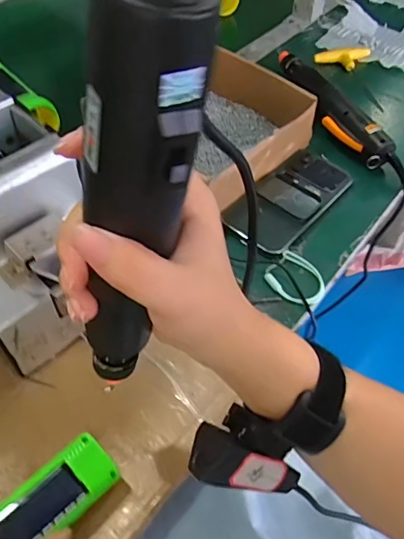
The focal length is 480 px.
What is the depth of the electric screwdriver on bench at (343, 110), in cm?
63.9
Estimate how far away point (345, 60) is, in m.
0.735
